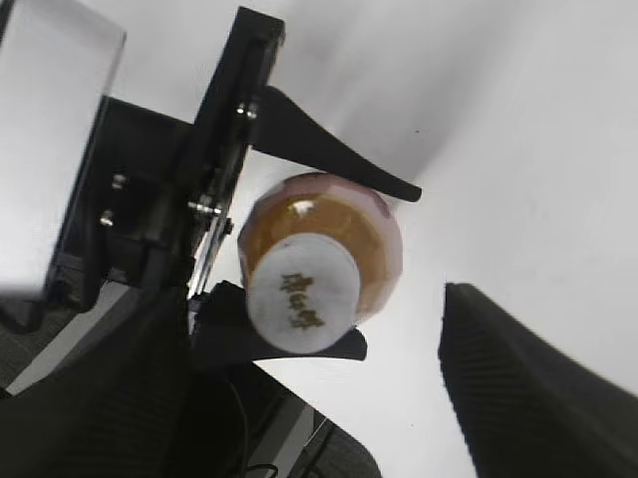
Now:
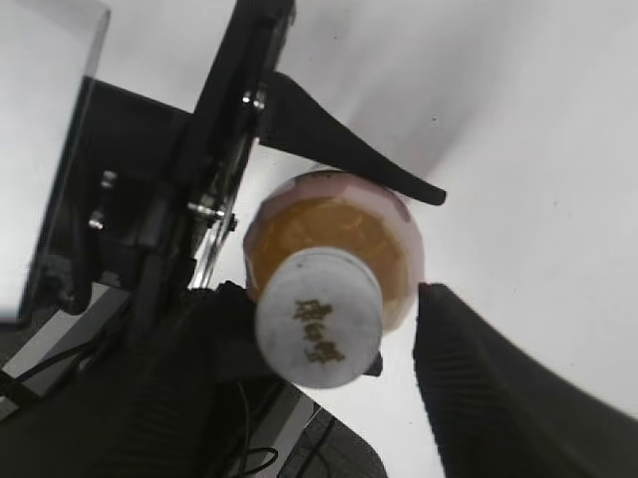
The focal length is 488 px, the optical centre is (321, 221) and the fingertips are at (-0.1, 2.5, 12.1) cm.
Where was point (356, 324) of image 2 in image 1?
[333, 293]
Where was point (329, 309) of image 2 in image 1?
[310, 281]
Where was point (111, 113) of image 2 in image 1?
[120, 125]
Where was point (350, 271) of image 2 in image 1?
[331, 250]
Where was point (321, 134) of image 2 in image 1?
[308, 140]
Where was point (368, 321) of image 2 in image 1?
[344, 290]
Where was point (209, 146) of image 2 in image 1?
[207, 154]
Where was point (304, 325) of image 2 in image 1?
[289, 295]
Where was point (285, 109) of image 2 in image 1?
[274, 117]
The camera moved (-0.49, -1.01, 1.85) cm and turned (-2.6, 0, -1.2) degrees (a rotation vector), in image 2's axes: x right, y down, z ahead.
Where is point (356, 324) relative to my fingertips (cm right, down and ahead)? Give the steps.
In image 1: (333, 293)
Lens distortion: small
With the camera's turn undone = (333, 293) rotated by (2.6, 0, 1.2) degrees = (332, 271)
Disparity in y = 271 − 324 = -53 px
Pixels from centre = 271 − 221 = 50 px
Depth = (focal length × move down − pixels from centre × move ahead) / disparity = (488 × (-1.01) − 50 × 1.85) / (-53) = (-492.88 − 92.5) / (-53) = -585.38 / (-53) = 11.0 cm
Right of the camera = (x − centre x) × depth / focal length = (356 − 321) × 11.0 / 488 = 0.8 cm
Down from the camera = (y − centre y) × depth / focal length = (324 − 221) × 11.0 / 488 = 2.3 cm
From the fingertips = (right, down, depth) − fingertips = (0.8, 2.3, 11.0) − (-0.1, 2.5, 12.1) = (0.9, -0.2, -1.1) cm
Is that point where the fingertips would close? yes
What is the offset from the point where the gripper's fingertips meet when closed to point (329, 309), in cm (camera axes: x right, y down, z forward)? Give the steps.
In image 1: (310, 281)
Lens distortion: small
With the camera's turn undone = (310, 281) rotated by (2.6, 0, 1.2) degrees = (309, 258)
Disparity in y = 258 − 309 = -51 px
Pixels from centre = 258 − 221 = 37 px
Depth = (focal length × move down − pixels from centre × move ahead) / disparity = (488 × (-1.01) − 37 × 1.85) / (-51) = (-492.88 − 68.45) / (-51) = -561.33 / (-51) = 11.0 cm
Right of the camera = (x − centre x) × depth / focal length = (329 − 321) × 11.0 / 488 = 0.2 cm
Down from the camera = (y − centre y) × depth / focal length = (309 − 221) × 11.0 / 488 = 2.0 cm
From the fingertips = (right, down, depth) − fingertips = (0.2, 2.0, 11.0) − (-0.1, 2.5, 12.1) = (0.3, -0.5, -1.1) cm
Is that point where the fingertips would close? yes
